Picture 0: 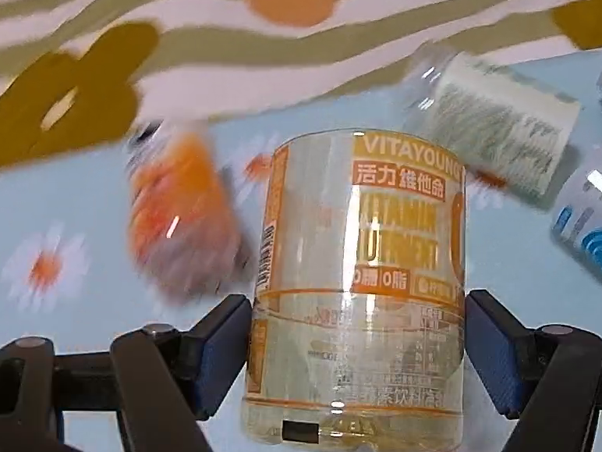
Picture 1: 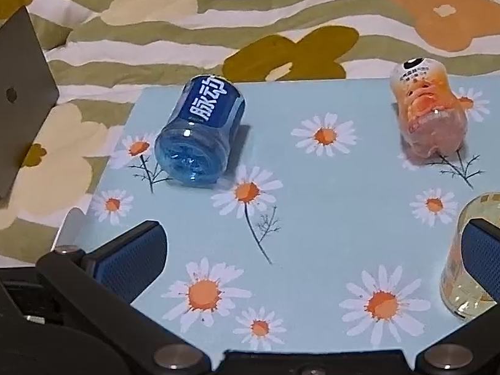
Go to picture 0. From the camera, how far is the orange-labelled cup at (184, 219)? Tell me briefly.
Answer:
Somewhere near 28.1 centimetres.
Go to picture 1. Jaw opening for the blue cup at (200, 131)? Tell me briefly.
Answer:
6.1 centimetres or so.
